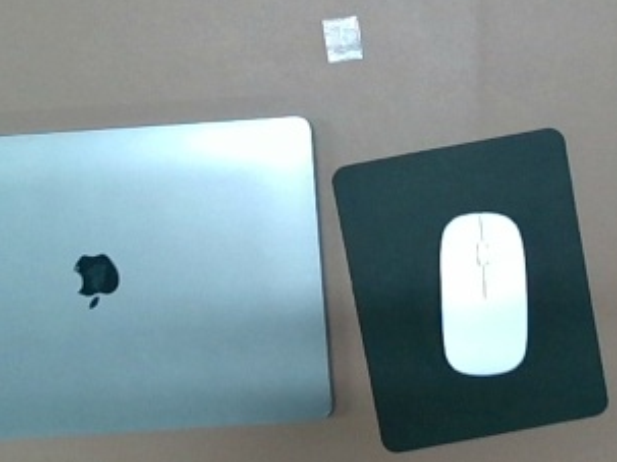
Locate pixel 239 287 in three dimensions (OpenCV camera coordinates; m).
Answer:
(-0.046, 0.039, 0.555)

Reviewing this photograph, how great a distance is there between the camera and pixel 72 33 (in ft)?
1.83

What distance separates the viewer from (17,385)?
1.908ft

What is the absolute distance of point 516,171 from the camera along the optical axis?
0.53 meters

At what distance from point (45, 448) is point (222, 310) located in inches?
6.57

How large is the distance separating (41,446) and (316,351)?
0.21 metres

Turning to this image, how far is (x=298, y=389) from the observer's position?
0.56 m

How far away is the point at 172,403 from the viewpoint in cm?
57.2

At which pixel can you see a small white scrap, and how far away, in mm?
(341, 39), 537 mm

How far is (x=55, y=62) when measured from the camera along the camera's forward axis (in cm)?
56.0

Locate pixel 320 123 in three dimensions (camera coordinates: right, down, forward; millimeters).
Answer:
(9, -75, 546)

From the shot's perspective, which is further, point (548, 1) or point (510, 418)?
point (510, 418)

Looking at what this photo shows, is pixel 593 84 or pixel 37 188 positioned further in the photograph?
pixel 37 188

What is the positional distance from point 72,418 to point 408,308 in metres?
0.25

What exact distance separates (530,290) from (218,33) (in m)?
0.28

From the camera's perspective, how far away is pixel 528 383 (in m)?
0.55

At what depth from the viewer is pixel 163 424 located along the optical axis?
57.5cm
